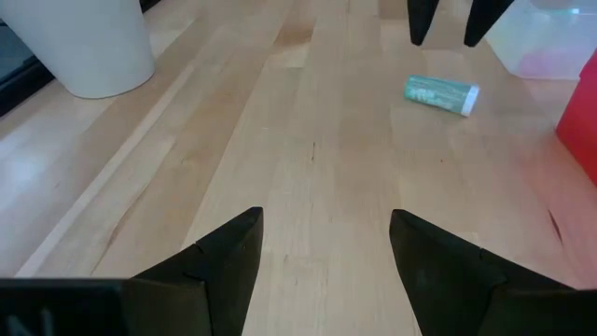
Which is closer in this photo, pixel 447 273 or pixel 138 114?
pixel 447 273

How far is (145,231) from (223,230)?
0.475ft

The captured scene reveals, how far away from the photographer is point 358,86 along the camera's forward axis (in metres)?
0.322

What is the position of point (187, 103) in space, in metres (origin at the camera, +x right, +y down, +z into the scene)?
(-0.116, -0.070, 0.309)

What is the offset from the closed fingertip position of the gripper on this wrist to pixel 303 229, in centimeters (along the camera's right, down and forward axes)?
(-0.9, 1.9, 9.0)

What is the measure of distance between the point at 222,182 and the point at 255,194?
2.9 cm

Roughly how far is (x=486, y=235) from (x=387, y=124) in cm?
12.5

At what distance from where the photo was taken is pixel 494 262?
65 mm

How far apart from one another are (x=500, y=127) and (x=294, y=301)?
237mm

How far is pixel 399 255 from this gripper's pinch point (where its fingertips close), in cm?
2.6

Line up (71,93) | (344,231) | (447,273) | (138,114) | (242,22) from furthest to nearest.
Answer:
(242,22), (71,93), (138,114), (344,231), (447,273)

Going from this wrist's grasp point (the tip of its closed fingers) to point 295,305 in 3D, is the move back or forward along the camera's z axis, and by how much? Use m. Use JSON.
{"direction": "forward", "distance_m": 0.056}

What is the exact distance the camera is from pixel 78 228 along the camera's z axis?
0.673 feet

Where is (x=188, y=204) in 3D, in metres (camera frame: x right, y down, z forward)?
(-0.081, 0.024, 0.217)

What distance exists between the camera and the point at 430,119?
10.93 inches

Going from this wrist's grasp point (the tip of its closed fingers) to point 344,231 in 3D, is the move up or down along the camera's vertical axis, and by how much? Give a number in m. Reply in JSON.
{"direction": "down", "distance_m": 0.020}

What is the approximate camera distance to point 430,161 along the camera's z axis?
9.44 inches

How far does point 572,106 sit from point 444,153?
109 mm

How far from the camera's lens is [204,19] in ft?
1.558

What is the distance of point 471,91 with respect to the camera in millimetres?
259

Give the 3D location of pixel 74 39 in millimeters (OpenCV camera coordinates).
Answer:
(-205, -119, 270)

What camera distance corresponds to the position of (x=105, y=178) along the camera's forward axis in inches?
9.34

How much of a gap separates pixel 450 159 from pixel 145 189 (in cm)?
23.9

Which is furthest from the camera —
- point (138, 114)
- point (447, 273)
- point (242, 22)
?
point (242, 22)

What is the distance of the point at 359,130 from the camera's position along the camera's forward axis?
0.270 m

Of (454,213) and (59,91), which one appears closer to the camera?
(454,213)

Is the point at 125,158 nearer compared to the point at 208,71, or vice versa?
the point at 125,158
